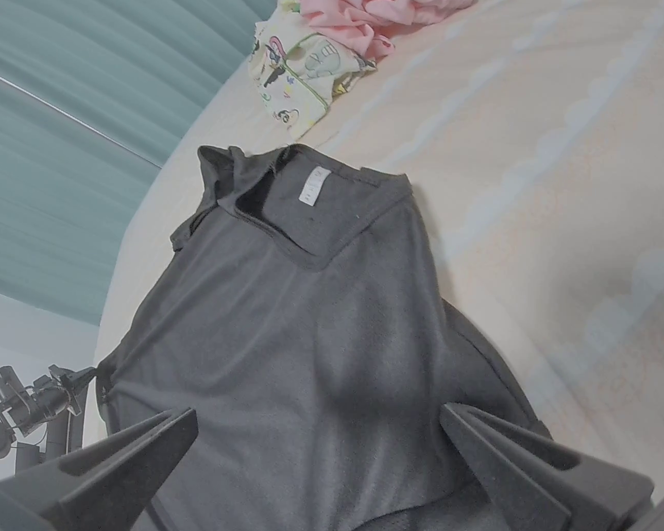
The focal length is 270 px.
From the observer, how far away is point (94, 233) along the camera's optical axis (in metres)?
1.420

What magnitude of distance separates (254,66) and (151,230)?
0.502 metres

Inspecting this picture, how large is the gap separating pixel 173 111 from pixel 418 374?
1659 millimetres

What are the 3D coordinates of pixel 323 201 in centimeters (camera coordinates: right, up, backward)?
(-0.6, 4.8, -19.8)

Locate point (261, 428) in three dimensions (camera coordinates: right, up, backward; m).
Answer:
(-0.044, -0.105, -0.150)

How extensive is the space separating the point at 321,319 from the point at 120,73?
1.648 m

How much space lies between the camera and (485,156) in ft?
0.443

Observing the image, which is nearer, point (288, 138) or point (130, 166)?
point (288, 138)

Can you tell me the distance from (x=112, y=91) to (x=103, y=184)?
568 millimetres

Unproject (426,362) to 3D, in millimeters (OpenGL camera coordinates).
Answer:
(41, -41, -108)

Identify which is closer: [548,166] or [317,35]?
[548,166]

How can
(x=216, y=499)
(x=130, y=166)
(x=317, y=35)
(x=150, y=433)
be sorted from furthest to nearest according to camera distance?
(x=130, y=166), (x=317, y=35), (x=216, y=499), (x=150, y=433)

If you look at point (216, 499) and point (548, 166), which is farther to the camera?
point (216, 499)

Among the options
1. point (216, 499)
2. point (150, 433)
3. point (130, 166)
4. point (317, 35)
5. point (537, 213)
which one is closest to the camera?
point (150, 433)

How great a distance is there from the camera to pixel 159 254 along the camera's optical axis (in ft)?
1.510

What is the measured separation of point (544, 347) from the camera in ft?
0.287

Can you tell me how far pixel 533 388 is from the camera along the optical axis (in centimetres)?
8.4

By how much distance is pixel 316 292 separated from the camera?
17.2cm

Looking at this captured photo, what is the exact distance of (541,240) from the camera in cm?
10.3

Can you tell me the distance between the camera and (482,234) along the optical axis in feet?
0.399

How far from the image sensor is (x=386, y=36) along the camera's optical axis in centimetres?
24.5

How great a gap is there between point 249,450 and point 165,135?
5.423 feet

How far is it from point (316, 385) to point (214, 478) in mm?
123
